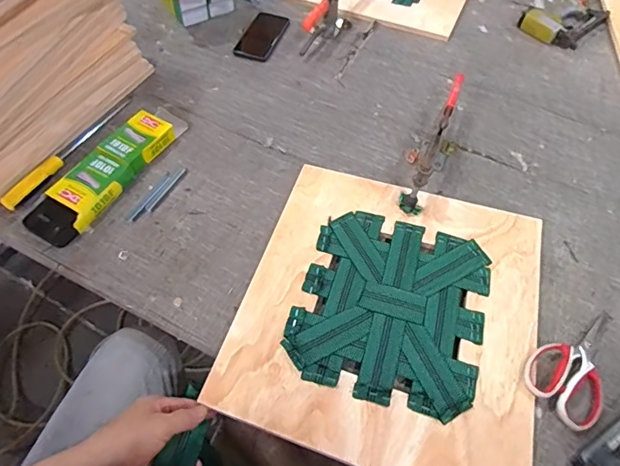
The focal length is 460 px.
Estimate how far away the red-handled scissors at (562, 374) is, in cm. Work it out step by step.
Edges: (591, 320), (591, 427)
Real span parallel to the image plane ≈ 14.4 cm
Apparent span = 427 - 320 = 107 px
Distance = focal length · real span / apparent span = 460 · 14.4 / 107 = 61.9 cm
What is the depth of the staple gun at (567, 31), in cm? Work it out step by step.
Edges: (518, 20), (605, 22)
Real span parallel to the image plane ≈ 20.4 cm
Apparent span = √((605 - 518)² + (22 - 20)²) = 87 px
Distance = focal length · real span / apparent span = 460 · 20.4 / 87 = 107.9 cm
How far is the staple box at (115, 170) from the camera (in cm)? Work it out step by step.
Edges: (38, 237), (165, 110)
Real span parallel to the image plane ≈ 30.7 cm
Apparent span = √((165 - 38)² + (237 - 110)²) = 180 px
Distance = focal length · real span / apparent span = 460 · 30.7 / 180 = 78.5 cm
